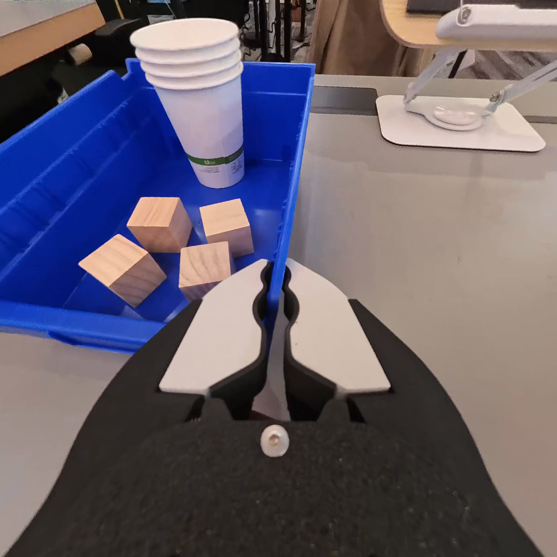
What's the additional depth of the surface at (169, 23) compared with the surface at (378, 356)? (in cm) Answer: 13.6 cm
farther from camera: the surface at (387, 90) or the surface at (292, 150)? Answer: The surface at (387, 90)
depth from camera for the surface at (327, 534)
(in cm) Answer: 3.8 cm
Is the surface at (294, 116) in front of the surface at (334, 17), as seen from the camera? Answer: Yes
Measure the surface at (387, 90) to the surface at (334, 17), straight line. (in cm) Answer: 110.9 cm
